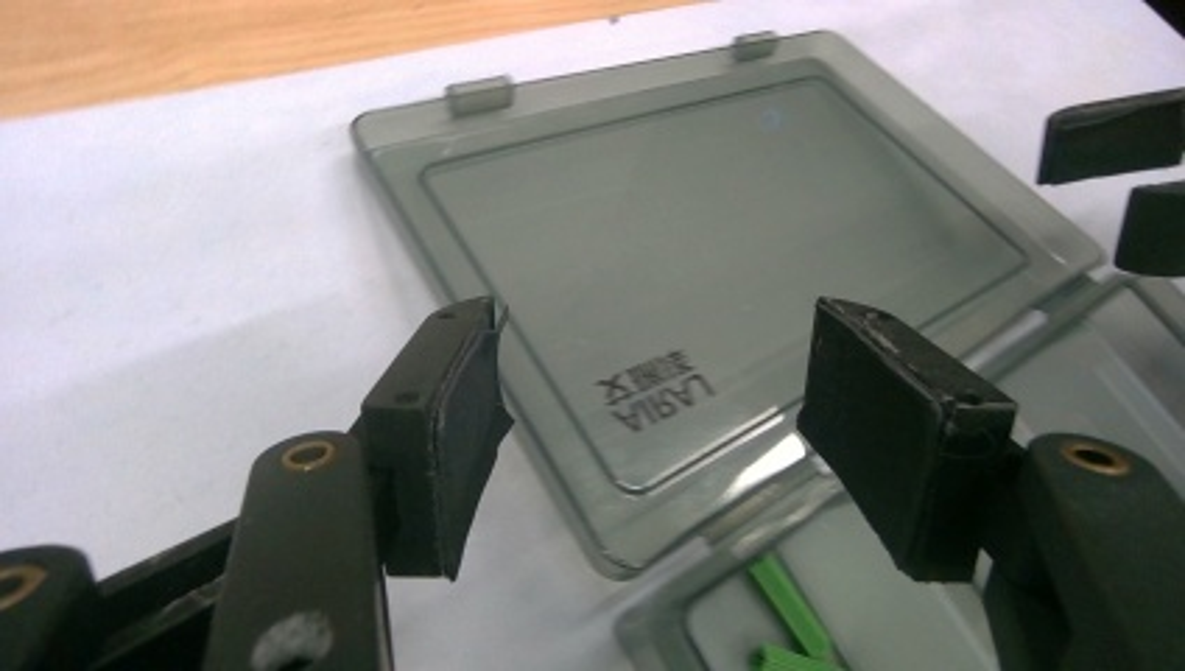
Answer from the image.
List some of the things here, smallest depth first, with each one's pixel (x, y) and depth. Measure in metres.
green plastic object: [769, 574], 0.145 m
gray transparent plastic case: [660, 241], 0.187 m

